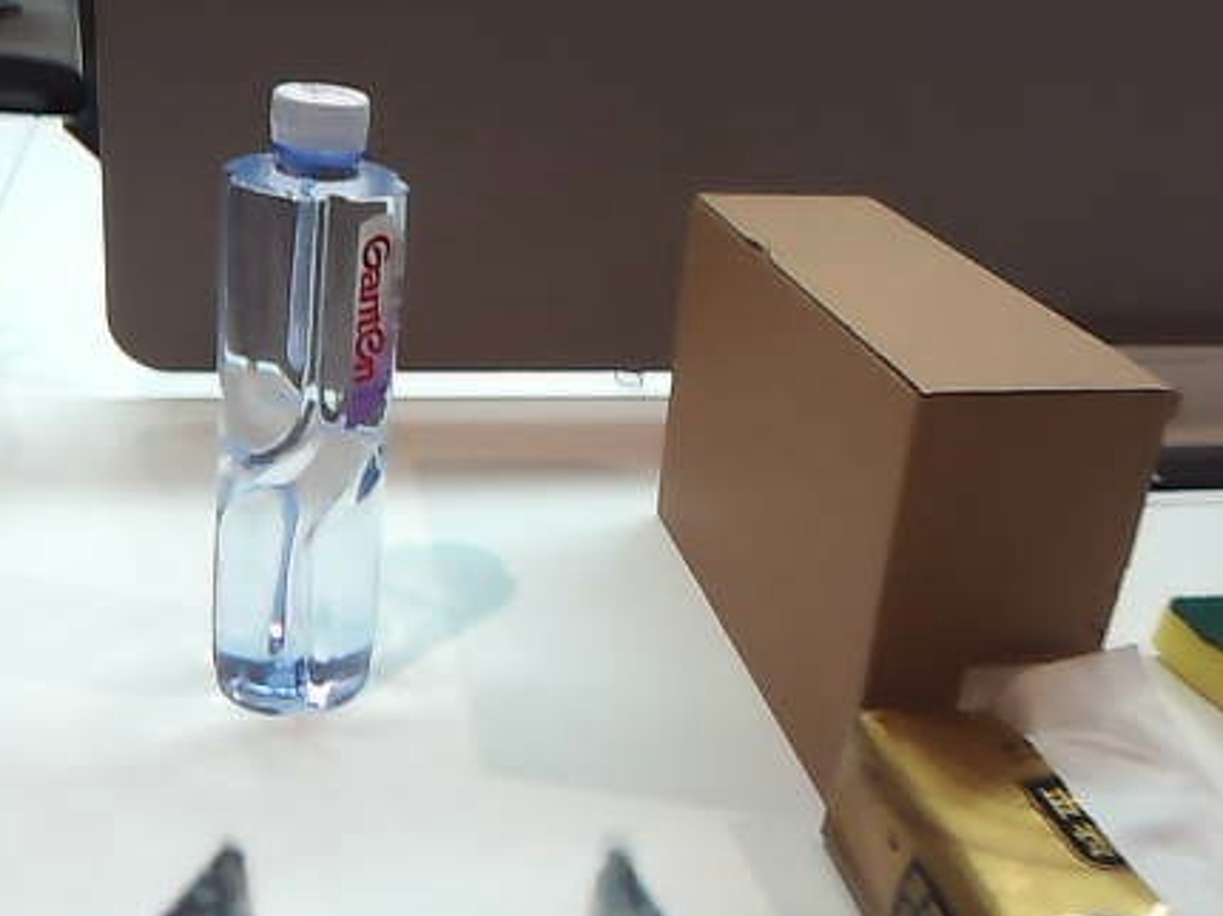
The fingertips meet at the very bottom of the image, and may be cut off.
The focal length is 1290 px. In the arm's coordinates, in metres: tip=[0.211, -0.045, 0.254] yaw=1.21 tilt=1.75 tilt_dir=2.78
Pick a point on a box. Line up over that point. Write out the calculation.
Box: at (911, 462)
Going straight down, the gripper lands: below the image
Error right in the image ~ 0.129 m
Error up in the image ~ 0.303 m
Image right, in the arm's axes = (cos(yaw), sin(yaw)) = (cos(1.21), sin(1.21)) = (0.353, 0.936)
Image up, in the arm's axes = (-sin(yaw), cos(yaw)) = (-0.936, 0.353)
Move = error right * image right + error up * image up = 0.129 * (0.353, 0.936) + 0.303 * (-0.936, 0.353) = (-0.238, 0.228) m
Target = tip + move = (0.211, -0.045) + (-0.238, 0.228) = (-0.027, 0.183) m
Length of the move = sqrt((-0.238)**2 + 0.228**2) = 0.330 m
Lined up to begin with (within 0.02 m)? 0.330 >= 0.02, so no
